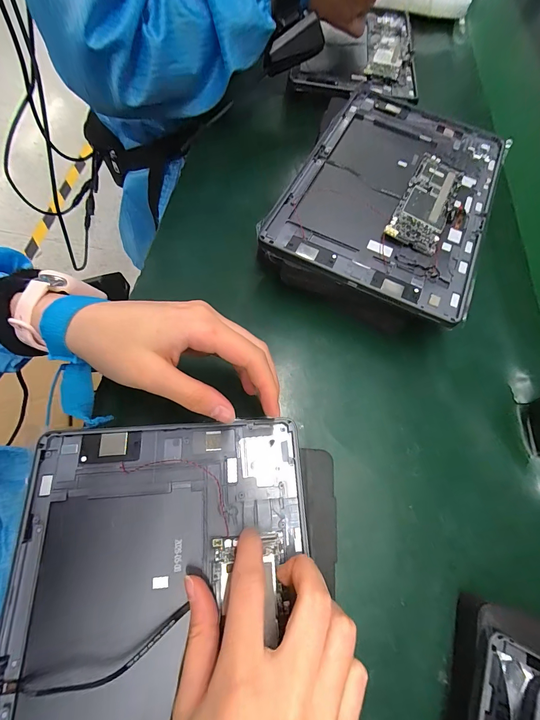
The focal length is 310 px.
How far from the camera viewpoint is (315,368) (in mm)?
273

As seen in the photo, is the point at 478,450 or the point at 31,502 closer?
the point at 31,502

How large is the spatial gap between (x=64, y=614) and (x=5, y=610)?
0.097ft

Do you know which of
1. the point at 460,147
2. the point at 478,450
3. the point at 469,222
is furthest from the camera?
the point at 460,147

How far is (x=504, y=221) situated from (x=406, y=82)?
0.23 m

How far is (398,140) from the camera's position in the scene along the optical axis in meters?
0.32

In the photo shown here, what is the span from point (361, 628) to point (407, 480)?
3.89 inches

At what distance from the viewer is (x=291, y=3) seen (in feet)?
1.09

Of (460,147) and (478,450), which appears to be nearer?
(478,450)

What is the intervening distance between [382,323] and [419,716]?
25.9 centimetres

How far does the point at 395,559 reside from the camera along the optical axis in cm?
21.8

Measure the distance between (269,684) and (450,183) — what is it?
1.251 ft

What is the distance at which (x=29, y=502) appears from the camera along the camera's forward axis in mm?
193

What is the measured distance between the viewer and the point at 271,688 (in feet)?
0.42

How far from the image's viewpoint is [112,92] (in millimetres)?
312

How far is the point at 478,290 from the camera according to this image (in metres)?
0.31

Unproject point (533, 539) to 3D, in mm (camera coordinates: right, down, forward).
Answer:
(187, 127, 223)

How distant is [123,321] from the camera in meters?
0.18

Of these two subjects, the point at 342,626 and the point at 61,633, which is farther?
the point at 61,633

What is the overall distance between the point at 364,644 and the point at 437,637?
4.8cm

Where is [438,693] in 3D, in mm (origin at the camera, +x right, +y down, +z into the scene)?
(102, 201, 190)

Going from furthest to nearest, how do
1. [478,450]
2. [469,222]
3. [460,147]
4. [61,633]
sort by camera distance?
[460,147] → [469,222] → [478,450] → [61,633]

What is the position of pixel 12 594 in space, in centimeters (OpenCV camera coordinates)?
(-14.1, 12.8, 17.2)
